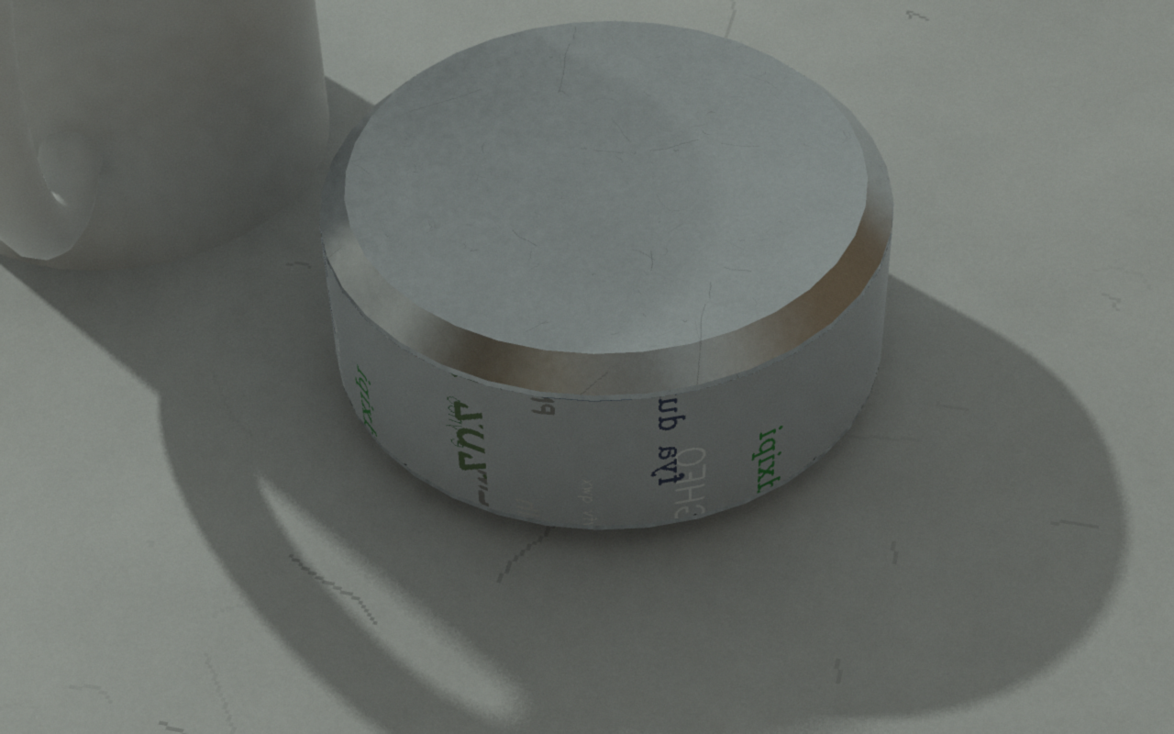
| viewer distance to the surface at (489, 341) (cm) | 32.1 |
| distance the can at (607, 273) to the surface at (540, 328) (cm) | 1.4 |
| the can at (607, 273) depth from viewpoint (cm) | 33.0 |
